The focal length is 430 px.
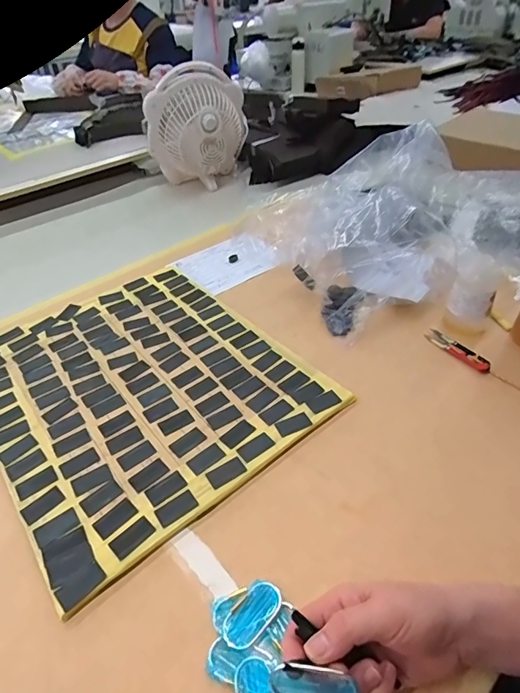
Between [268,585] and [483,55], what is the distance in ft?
8.912

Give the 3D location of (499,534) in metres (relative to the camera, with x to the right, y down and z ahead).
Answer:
(0.233, 0.182, 0.415)

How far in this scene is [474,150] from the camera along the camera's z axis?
1087 mm

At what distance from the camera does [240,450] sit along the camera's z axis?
505 mm

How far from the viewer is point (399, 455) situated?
499 millimetres

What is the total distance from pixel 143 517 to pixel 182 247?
575mm

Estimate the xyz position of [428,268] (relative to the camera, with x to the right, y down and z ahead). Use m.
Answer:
(0.268, -0.124, 0.683)

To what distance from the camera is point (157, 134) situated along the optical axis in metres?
1.011

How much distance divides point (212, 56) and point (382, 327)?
230.8cm

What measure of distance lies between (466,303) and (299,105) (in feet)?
2.783

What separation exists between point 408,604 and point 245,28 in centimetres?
265.6

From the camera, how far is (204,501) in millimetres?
457

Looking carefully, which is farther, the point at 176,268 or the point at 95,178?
the point at 95,178

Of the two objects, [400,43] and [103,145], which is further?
[400,43]

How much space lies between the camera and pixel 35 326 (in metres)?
0.698

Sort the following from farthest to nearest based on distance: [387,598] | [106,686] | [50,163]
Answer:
[50,163], [106,686], [387,598]

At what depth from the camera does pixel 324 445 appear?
51.2cm

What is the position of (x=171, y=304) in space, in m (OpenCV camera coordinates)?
(-0.152, -0.073, 0.737)

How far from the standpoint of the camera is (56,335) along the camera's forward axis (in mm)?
680

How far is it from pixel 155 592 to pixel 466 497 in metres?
0.327

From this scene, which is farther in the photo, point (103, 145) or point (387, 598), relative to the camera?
point (103, 145)

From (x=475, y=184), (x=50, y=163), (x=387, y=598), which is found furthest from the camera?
(x=50, y=163)

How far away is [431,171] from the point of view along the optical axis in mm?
839
